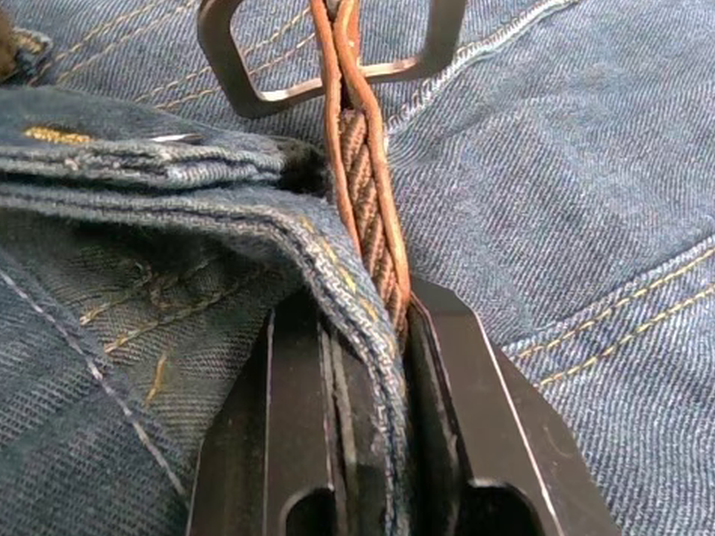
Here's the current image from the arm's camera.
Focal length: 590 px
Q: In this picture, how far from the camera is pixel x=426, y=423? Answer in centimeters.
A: Approximately 6.9 centimeters
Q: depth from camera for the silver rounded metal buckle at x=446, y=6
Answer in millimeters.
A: Approximately 110 millimeters
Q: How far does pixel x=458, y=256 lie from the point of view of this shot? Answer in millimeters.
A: Approximately 116 millimeters
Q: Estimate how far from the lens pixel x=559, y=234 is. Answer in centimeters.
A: Approximately 12.2 centimeters
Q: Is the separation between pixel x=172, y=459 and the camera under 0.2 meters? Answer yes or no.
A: Yes
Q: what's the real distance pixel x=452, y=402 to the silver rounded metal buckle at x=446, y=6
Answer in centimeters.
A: Approximately 7.8 centimeters
